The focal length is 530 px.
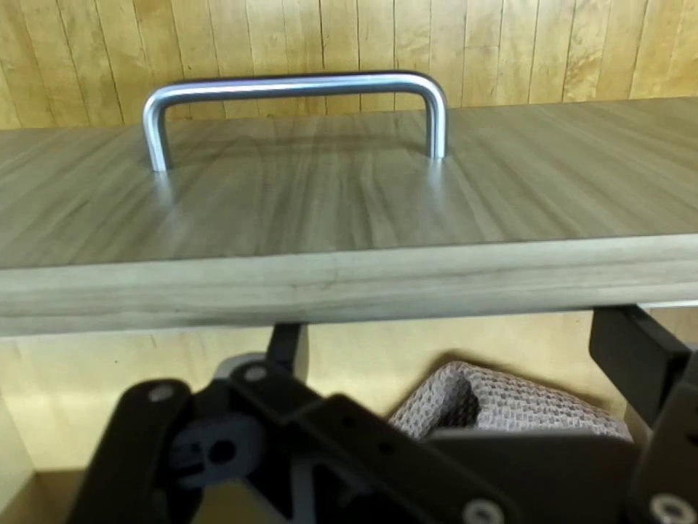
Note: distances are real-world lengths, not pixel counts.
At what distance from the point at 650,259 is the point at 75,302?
0.150 meters

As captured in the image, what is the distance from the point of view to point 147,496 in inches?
3.24

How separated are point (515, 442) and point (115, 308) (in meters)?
0.103

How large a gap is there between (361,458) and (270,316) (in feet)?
0.210

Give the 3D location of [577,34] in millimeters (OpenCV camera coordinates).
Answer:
(363, -362, 848)

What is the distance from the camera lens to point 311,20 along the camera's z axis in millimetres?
826

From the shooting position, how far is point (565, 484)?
8.6cm

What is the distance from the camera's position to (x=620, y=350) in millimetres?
145

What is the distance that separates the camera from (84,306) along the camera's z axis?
13.9 cm

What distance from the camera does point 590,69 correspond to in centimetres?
87.7

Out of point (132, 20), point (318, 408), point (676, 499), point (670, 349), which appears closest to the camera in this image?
point (676, 499)

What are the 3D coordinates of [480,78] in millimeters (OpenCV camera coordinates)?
(217, -302, 879)

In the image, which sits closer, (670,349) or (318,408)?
(318,408)

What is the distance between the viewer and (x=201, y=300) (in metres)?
0.140

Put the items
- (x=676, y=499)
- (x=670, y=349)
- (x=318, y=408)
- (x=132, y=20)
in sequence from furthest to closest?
(x=132, y=20)
(x=670, y=349)
(x=318, y=408)
(x=676, y=499)

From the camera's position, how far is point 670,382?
4.94 inches

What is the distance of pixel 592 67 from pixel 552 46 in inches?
3.11

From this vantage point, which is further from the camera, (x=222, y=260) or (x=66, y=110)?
(x=66, y=110)

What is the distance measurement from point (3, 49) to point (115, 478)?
960mm

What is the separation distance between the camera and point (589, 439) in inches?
3.83

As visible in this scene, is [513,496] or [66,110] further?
[66,110]

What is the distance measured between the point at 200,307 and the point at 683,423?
0.109 meters

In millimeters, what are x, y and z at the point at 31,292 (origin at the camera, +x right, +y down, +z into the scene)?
(-82, 8, 138)
